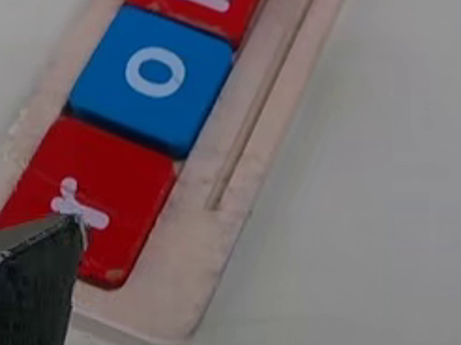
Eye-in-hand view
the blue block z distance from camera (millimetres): 175
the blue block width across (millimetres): 30
